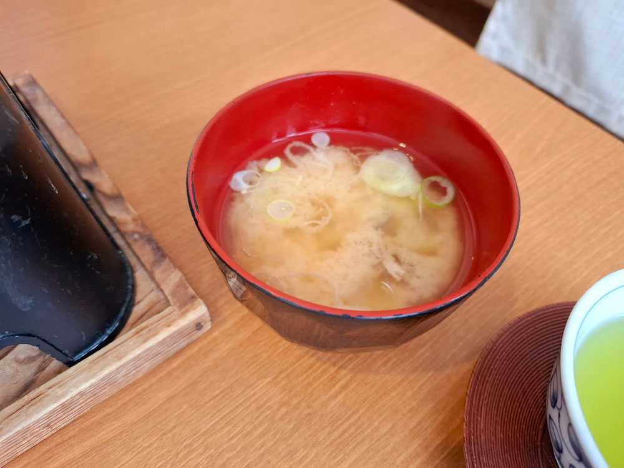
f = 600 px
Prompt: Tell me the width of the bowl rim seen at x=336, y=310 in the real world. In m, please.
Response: about 0.096 metres

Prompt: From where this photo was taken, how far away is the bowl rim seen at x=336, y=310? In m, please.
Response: about 0.166 metres

